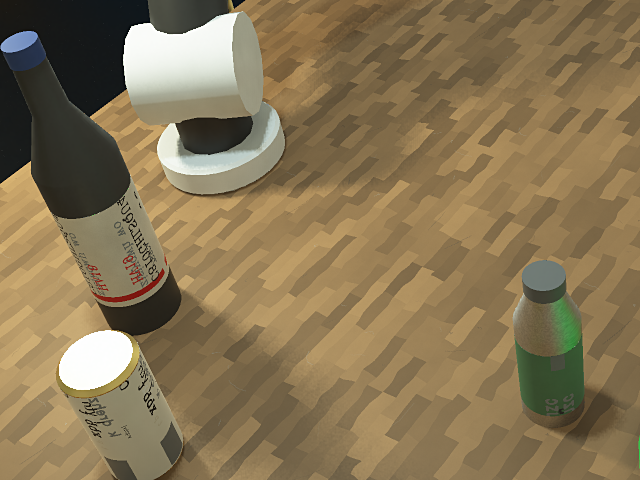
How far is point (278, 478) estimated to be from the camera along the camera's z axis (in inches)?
30.51

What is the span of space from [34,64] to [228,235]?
1.017 ft

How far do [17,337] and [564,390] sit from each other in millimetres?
532

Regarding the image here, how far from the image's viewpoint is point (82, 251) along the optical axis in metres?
0.857

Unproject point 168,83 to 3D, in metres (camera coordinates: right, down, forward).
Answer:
(-0.153, -0.158, 0.989)

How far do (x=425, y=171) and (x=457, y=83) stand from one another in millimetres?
158

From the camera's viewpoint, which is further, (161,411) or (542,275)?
(161,411)

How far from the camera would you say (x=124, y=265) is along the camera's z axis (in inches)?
34.23

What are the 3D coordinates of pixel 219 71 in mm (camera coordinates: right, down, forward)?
(-100, -168, 973)

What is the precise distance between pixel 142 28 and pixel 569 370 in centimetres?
56.7

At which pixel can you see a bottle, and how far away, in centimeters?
[549, 347], 69.4 centimeters

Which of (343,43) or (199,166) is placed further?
(343,43)

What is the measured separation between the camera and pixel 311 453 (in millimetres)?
786

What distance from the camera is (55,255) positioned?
1041mm

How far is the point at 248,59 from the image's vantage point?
1.021 metres

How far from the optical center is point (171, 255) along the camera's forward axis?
3.288ft

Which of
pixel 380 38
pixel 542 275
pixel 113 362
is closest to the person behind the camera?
pixel 542 275

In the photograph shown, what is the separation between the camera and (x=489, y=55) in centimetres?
115.1
